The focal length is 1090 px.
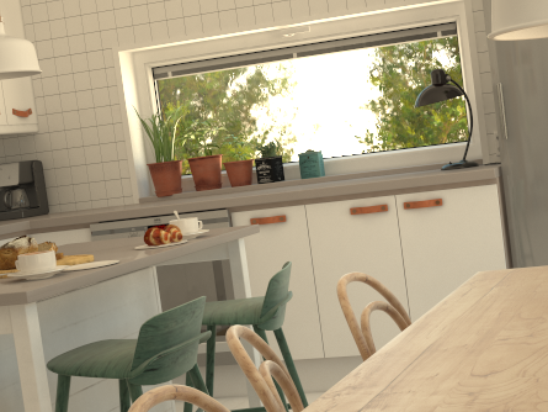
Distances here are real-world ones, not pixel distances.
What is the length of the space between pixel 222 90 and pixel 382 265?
59.7 inches

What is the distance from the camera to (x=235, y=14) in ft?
18.1

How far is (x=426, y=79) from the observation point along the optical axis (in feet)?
17.6

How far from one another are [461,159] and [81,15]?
212 centimetres

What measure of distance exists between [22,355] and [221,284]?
7.67ft

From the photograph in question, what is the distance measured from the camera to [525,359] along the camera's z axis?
164 cm

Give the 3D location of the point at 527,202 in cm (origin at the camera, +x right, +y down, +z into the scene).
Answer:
(107, -1, 454)

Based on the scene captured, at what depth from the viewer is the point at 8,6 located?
584 cm

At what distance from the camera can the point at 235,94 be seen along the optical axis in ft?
18.8

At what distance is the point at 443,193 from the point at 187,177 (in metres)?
1.71

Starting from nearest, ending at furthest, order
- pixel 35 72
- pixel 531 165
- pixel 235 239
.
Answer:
pixel 35 72, pixel 235 239, pixel 531 165

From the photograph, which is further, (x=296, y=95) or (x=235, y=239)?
(x=296, y=95)

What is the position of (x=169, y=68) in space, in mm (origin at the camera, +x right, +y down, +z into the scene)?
(-546, -725, 5868)

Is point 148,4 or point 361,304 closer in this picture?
point 361,304

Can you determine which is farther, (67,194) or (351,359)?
(67,194)

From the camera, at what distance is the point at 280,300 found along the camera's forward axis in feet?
11.2

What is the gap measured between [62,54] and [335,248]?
1.99m

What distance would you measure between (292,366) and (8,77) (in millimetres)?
1307

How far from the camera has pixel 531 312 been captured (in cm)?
202

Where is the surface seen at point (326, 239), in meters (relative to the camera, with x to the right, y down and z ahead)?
(0.24, 0.15, 4.85)

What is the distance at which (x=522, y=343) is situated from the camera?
1757 mm

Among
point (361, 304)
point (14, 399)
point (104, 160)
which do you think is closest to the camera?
point (14, 399)

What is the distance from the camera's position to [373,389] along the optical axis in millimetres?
1592
